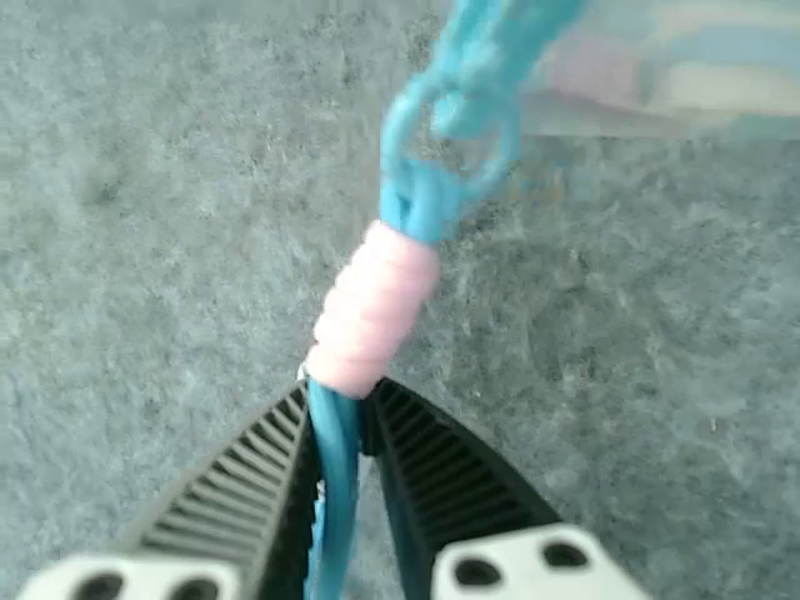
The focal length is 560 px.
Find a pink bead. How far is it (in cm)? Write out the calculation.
Pixel: (379, 294)
Edge pixels: (327, 387), (410, 239)
Apparent size = sqrt((410 - 327)^2 + (387 - 239)^2) = 170 px
Real size ≈ 3.3 cm
Distance from the camera = focal length * real size / apparent size = 560 * 3.3 / 170 = 10.9 cm
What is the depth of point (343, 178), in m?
0.196
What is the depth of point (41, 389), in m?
0.208
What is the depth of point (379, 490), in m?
0.183
